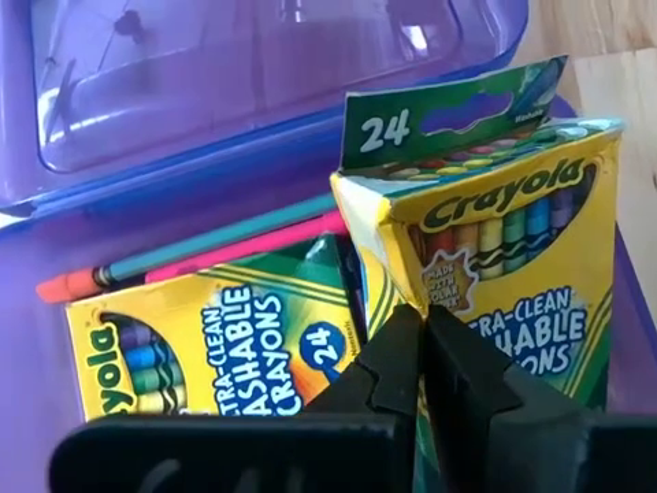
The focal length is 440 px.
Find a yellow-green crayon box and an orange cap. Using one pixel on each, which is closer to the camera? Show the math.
Yellow-green crayon box: pixel (226, 341), depth ~ 14.2 cm
Orange cap: pixel (71, 286), depth ~ 16.5 cm
Depths: 14.2 < 16.5
Closer: yellow-green crayon box
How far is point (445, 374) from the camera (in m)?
0.080
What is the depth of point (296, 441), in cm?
3.4
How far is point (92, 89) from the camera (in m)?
0.194
